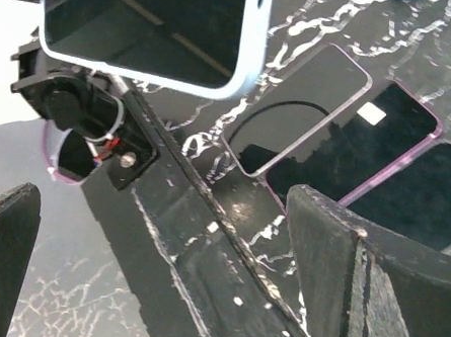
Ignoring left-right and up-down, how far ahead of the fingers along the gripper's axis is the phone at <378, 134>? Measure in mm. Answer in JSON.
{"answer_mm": 159}

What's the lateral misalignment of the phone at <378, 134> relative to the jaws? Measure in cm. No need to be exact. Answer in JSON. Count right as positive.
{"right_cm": 17}

